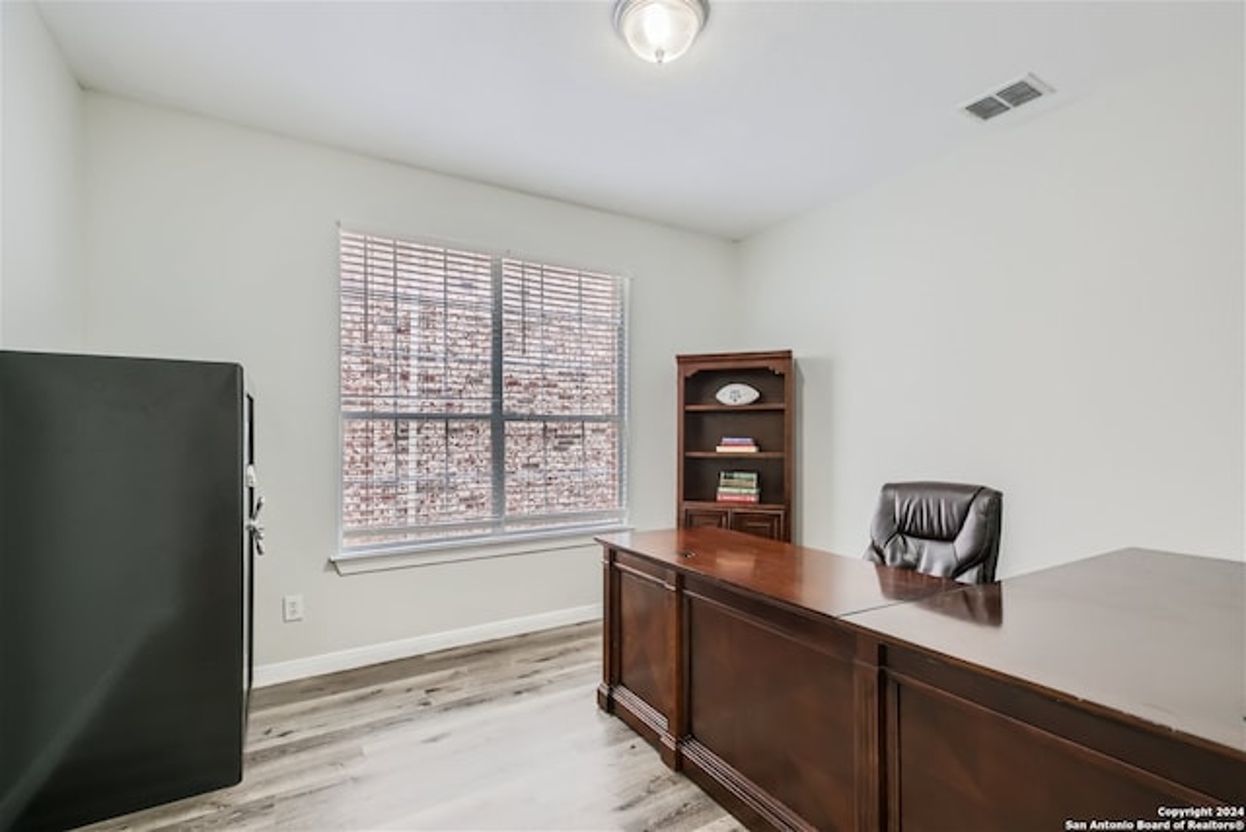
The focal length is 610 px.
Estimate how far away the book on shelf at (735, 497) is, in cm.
399.0
